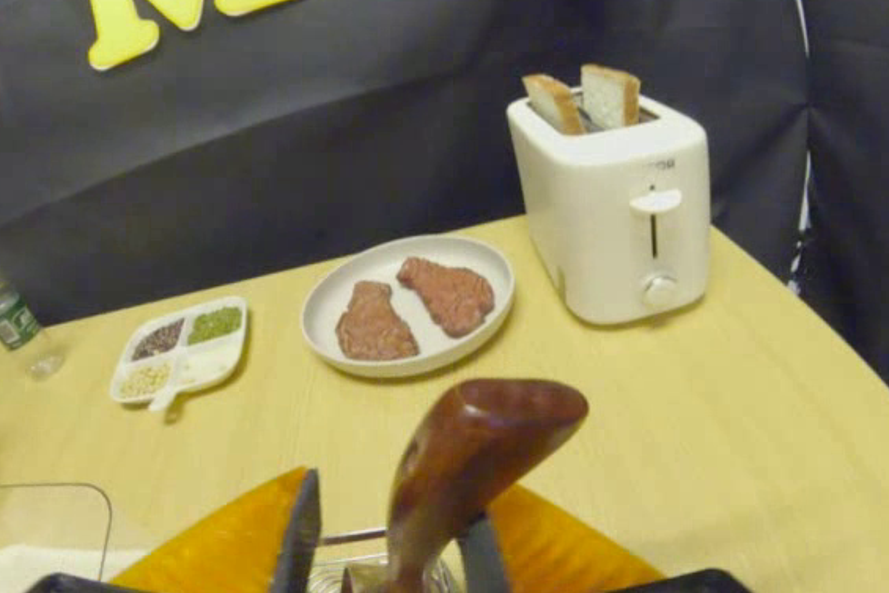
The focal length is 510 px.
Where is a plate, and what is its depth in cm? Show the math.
Position in the image: (444, 247)
Edge pixels: (305, 333), (514, 281)
Size in the image = √((514 - 305)² + (333 - 281)²) = 215 px
True size ≈ 19.7 cm
Distance from the camera = focal length × true size / size in the image = 510 × 19.7 / 215 = 46.7 cm
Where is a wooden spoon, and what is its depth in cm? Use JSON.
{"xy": [499, 425], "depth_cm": 8.3}
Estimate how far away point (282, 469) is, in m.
0.339
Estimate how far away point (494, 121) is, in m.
0.623
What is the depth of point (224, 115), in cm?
61.6
